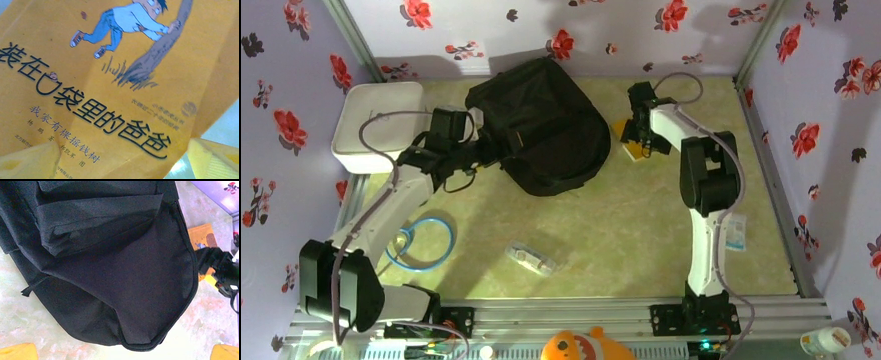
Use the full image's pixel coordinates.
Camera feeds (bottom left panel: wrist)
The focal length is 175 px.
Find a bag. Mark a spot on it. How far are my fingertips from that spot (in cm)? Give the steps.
Where the fingertips would meet: at (123, 341), depth ~ 9.5 cm
Bag: at (112, 269), depth ~ 23.3 cm
Forward = object depth - fingertip depth = 23.3 - 9.5 = 13.8 cm
Right of the fingertips ~ -1.3 cm
Down from the fingertips ~ -5.3 cm
Straight-line distance = sqrt(forward**2 + right**2 + down**2) = sqrt(13.8**2 + (-1.3)**2 + (-5.3)**2) = 14.8 cm
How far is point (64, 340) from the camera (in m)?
0.26
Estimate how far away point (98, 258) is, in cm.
22.8
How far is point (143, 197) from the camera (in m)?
0.24
